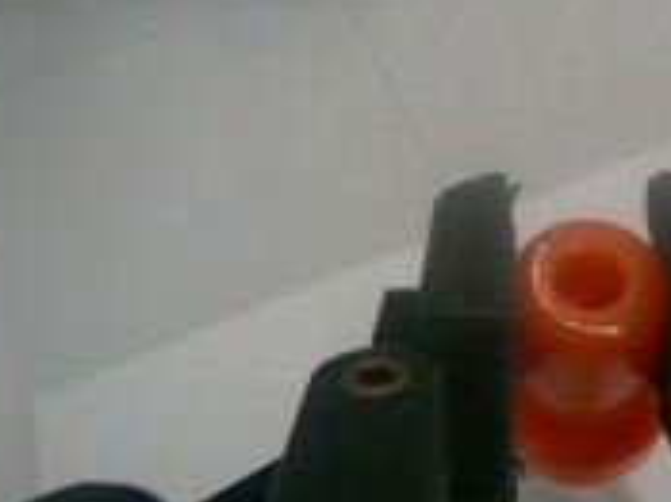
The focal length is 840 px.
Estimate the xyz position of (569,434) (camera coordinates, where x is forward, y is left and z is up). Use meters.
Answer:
(0.091, -0.026, -0.021)

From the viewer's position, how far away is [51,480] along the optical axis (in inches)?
6.18

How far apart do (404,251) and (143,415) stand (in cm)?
5.6

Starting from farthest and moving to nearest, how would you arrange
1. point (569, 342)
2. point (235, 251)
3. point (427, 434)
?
point (235, 251) > point (569, 342) > point (427, 434)

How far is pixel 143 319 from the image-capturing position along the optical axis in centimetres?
17.5

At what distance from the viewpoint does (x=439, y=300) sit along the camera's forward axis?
7.3 cm

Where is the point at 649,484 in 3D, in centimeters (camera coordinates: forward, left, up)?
(12.7, -4.9, -3.7)

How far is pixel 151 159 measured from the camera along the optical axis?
204 millimetres

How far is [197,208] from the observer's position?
0.190 metres

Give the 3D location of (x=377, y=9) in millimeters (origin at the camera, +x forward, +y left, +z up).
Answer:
(220, -11, 64)

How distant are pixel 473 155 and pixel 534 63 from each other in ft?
0.108

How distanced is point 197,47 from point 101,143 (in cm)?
3.7

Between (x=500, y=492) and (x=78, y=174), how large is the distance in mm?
156

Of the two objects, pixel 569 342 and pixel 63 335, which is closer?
pixel 569 342

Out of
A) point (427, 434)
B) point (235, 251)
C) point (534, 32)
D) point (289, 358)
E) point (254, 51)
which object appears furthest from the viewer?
point (254, 51)

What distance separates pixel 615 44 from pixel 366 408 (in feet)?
0.505

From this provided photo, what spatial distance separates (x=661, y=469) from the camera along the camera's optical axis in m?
0.128

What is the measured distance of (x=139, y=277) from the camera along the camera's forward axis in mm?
182

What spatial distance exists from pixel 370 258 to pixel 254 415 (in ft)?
0.123

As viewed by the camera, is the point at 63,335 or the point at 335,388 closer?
the point at 335,388

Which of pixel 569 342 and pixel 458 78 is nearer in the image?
pixel 569 342

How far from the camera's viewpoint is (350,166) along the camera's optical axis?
18.7 cm

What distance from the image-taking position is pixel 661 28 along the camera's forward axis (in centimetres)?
19.1
